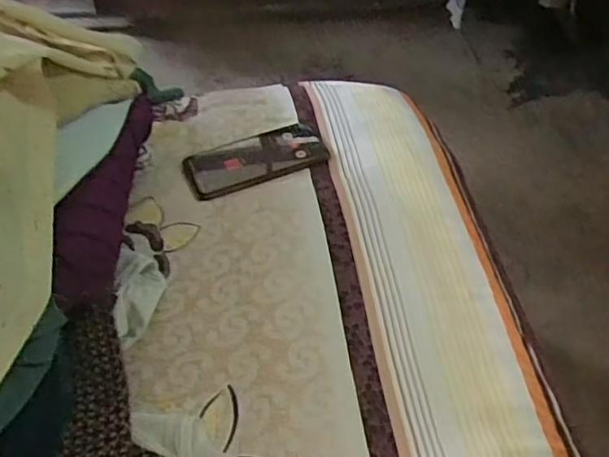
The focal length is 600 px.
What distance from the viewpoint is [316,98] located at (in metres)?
0.857

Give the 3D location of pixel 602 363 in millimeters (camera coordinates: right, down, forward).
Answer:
(627, 283, 1266)

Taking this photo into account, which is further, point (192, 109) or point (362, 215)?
point (192, 109)

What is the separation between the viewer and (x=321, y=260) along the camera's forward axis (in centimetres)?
63.0

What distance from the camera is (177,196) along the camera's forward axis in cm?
71.3

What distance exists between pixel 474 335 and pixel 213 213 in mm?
314

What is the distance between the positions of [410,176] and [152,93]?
1.353 ft

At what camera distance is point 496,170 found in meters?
1.854

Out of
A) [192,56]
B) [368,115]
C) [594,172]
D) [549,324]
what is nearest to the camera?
[368,115]

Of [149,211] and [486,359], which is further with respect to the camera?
[149,211]

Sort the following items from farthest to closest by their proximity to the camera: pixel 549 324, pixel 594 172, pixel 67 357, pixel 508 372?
pixel 594 172 > pixel 549 324 > pixel 508 372 > pixel 67 357

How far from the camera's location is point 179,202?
0.704 meters

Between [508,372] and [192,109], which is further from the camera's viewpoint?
[192,109]

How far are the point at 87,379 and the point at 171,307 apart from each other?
0.116 meters

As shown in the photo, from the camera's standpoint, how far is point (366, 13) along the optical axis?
227.3 centimetres

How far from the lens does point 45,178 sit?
495 mm

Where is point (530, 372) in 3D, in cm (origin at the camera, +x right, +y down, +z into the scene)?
(22.2, 14.1, 59.2)

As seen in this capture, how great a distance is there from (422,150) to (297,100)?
0.191 metres

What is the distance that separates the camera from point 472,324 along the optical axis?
61.2cm

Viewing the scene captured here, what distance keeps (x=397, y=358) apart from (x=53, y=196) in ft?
1.105

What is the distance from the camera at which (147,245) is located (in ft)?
2.161

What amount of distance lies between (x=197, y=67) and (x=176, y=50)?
0.099m

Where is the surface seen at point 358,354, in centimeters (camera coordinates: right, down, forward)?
(5.1, 11.8, 56.1)
